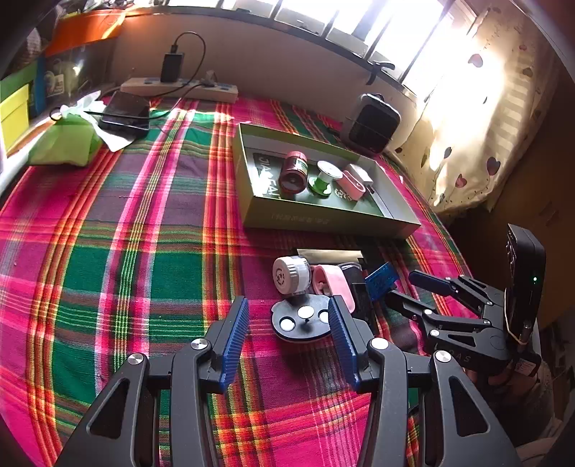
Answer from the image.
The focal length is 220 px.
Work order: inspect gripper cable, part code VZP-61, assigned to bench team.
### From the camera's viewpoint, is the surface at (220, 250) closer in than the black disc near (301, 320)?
no

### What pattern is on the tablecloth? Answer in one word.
Plaid

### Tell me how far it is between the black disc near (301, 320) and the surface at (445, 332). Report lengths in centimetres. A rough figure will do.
I get 12 centimetres.

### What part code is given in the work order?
The part code is VZP-61.

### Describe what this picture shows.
A table with a colourful cloth holds an open box of small items and a cluster of loose objects, with black robotic grippers reaching in and a window behind.

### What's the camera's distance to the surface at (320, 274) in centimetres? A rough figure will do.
Around 18 centimetres.

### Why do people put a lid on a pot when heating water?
A lid traps heat, so the water boils faster.

